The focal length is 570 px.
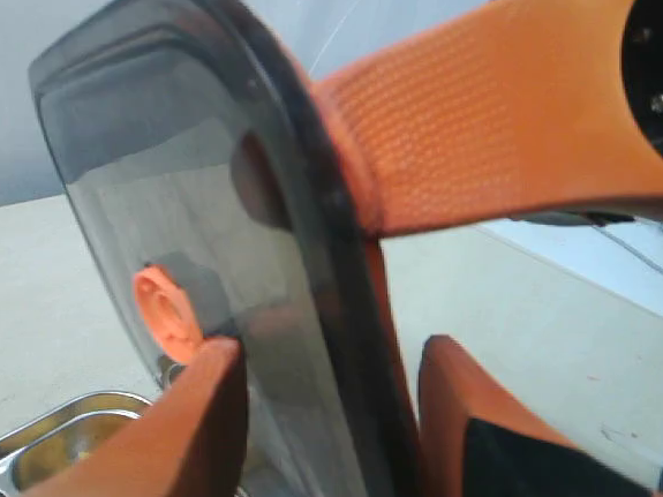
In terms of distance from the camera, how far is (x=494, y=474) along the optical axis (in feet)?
0.24

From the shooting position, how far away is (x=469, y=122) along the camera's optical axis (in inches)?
3.63

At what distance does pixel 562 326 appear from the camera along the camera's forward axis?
0.72 m

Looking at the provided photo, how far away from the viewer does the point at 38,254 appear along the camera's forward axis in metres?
0.59

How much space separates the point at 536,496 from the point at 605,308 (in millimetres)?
813

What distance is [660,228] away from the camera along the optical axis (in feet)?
3.73

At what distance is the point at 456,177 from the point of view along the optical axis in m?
0.10

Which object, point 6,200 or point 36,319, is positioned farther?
point 6,200

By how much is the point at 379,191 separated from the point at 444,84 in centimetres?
2.0

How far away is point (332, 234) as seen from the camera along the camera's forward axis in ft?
0.29

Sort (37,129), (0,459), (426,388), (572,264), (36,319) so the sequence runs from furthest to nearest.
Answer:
(572,264), (37,129), (36,319), (0,459), (426,388)

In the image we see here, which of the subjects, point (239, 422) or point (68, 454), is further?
point (68, 454)

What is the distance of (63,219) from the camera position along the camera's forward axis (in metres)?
0.66

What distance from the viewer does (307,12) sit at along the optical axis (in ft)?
3.02

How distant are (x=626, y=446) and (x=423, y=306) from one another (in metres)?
0.24

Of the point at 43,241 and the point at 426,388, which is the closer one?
the point at 426,388

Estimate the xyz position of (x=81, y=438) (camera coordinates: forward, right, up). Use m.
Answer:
(0.371, -0.160, -0.122)

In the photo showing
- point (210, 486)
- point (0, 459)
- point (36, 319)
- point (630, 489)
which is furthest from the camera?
point (36, 319)

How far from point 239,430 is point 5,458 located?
29.6 centimetres

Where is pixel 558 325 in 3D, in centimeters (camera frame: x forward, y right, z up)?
(72.4, 28.5, -9.7)

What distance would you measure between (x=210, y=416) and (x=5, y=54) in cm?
66.6

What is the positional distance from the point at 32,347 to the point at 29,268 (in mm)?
121

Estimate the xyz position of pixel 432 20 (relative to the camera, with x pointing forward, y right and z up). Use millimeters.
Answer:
(1196, 215, 484)
